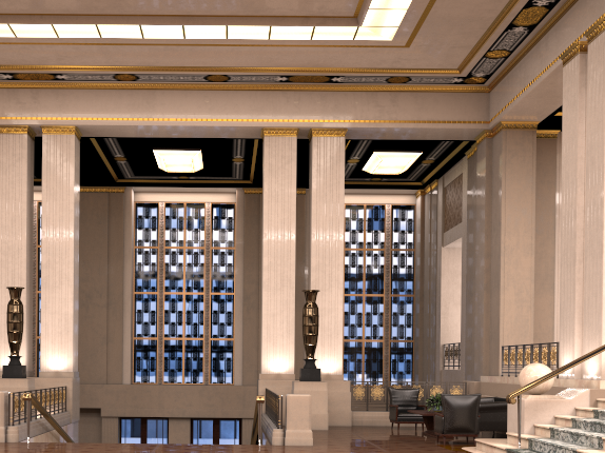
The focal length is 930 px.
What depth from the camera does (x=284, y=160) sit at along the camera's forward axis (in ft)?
67.0

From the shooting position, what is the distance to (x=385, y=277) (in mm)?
27665

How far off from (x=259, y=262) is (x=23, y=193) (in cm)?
858

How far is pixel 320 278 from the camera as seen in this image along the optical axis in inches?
792

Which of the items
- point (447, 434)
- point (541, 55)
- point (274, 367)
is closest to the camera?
point (447, 434)

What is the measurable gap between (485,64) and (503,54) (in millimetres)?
647

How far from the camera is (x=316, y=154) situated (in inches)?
807

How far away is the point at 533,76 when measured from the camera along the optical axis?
17.9 metres

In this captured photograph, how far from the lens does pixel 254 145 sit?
22.7m

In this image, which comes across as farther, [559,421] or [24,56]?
[24,56]

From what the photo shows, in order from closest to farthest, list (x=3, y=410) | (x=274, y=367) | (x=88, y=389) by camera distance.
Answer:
1. (x=3, y=410)
2. (x=274, y=367)
3. (x=88, y=389)

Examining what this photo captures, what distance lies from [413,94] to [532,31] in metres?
3.58

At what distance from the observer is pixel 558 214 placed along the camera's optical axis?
20.8 meters

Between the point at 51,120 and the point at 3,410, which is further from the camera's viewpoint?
the point at 51,120

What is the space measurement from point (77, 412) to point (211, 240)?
8826 mm

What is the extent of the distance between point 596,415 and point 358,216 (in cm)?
1548

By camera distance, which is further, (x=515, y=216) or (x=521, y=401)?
(x=515, y=216)

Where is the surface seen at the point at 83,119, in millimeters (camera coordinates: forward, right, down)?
(20030, -4655, -2262)

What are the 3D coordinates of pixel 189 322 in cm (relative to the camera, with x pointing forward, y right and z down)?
(2703, -331, 280)

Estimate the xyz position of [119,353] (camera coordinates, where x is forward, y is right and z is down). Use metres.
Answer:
(26.12, -5.23, 3.59)

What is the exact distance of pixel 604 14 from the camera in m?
14.8

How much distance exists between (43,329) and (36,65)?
5.41 meters

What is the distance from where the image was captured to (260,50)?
18560mm
